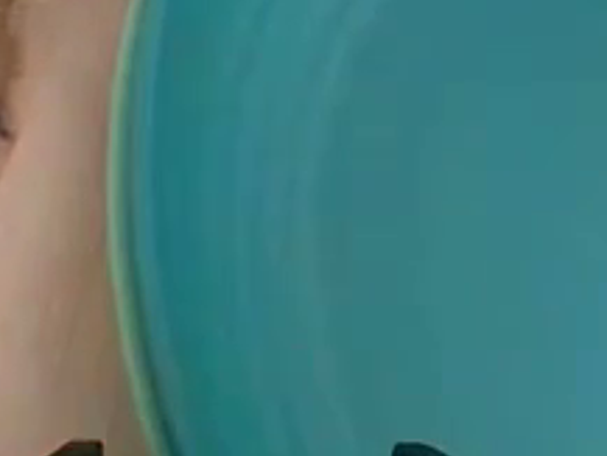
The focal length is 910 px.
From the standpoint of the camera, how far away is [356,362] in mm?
149

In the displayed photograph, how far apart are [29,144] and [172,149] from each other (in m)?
0.03

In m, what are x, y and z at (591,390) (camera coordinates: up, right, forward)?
(-0.029, 0.049, 0.167)

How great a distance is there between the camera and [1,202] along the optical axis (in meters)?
0.15

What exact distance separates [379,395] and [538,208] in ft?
0.16

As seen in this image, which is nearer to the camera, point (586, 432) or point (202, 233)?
point (202, 233)

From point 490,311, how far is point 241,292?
4.7cm

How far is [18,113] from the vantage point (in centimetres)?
15.4

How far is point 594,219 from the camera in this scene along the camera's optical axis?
17.7cm

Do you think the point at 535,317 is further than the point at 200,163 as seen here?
Yes

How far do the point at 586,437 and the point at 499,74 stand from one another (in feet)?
0.22

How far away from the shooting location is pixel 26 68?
0.16m

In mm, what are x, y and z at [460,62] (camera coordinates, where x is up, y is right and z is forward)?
(29, 27, 174)

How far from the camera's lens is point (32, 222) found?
0.484 ft

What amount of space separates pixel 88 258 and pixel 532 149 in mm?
83

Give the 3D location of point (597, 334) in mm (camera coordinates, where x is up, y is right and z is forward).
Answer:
(-19, 51, 171)

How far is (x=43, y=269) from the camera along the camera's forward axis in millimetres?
145

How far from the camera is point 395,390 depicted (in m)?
0.15

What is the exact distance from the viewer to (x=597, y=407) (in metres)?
0.17

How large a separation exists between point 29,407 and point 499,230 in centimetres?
8.7

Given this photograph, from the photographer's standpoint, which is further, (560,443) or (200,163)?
(560,443)
